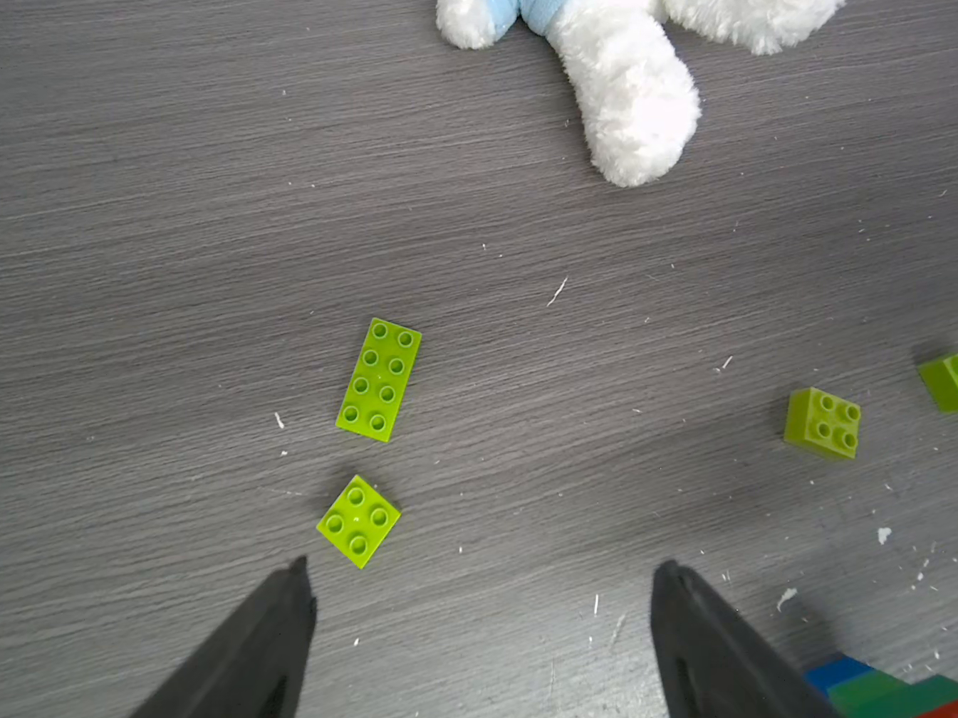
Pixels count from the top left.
(1) Which is safer from a crop that removes the top part of the photo, the teddy bear or the long lime brick at (379, 381)?
Solution: the long lime brick
(2) If the image is turned a quarter turn counterclockwise, does the small lime brick at (358, 523) end up lower or higher than the teddy bear?
Solution: lower
(3) If you cropped rows off the top of the photo one at a time, which of the teddy bear or the red block at (932, 715) would disappear first?
Solution: the teddy bear
(4) With x increasing toward the image's left edge, which of the red block at (932, 715) or the teddy bear has the larger x?
Solution: the teddy bear
(5) A shout from the camera bounces off each object. Which of the red block at (932, 715) or the teddy bear sends its echo back quicker?
Solution: the red block
(6) Suppose a lens blur is added that grows stronger with distance from the camera. Which of the teddy bear or the red block at (932, 715) would be less blurred?
Solution: the red block
